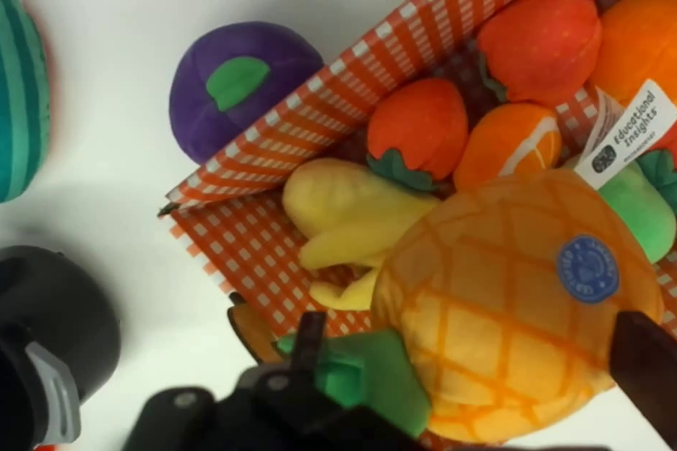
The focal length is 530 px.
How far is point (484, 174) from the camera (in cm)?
25.1
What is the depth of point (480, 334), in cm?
14.9
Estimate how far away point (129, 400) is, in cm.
38.7
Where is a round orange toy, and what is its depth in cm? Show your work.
Pixel: (515, 139)
Opposite edges: (464, 152), (557, 128)
Size in the image = √((557 - 464)² + (152 - 128)²) = 96 px
Real size ≈ 4.5 cm
Distance = focal length × real size / size in the image = 530 × 4.5 / 96 = 24.8 cm
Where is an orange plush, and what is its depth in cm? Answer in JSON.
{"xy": [662, 44], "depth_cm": 22.1}
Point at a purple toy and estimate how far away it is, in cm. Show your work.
Pixel: (251, 60)
Opposite edges: (171, 125), (289, 29)
Size in the image = √((289 - 171)² + (125 - 29)²) = 152 px
Real size ≈ 7.6 cm
Distance = focal length × real size / size in the image = 530 × 7.6 / 152 = 26.5 cm
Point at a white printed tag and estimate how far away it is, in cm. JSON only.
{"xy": [649, 116], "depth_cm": 20.8}
